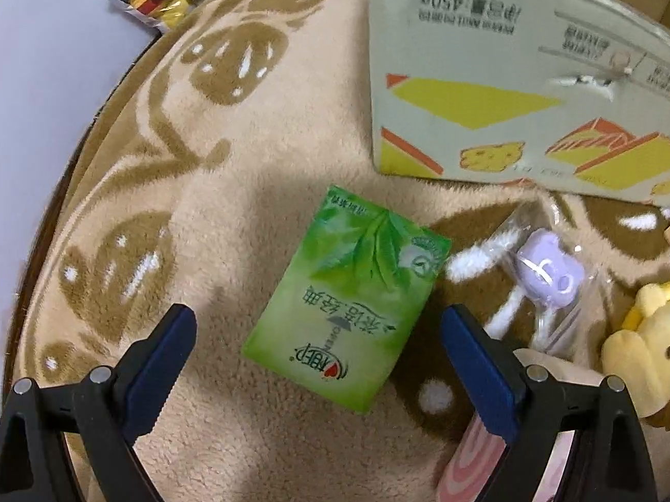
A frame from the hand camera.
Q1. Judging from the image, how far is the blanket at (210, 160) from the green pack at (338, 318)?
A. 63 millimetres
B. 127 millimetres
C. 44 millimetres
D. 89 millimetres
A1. B. 127 millimetres

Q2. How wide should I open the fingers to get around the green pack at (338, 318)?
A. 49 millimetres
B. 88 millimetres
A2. A. 49 millimetres

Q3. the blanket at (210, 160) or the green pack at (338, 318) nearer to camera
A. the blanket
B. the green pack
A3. B. the green pack

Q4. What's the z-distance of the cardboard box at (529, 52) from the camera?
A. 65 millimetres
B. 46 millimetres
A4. A. 65 millimetres

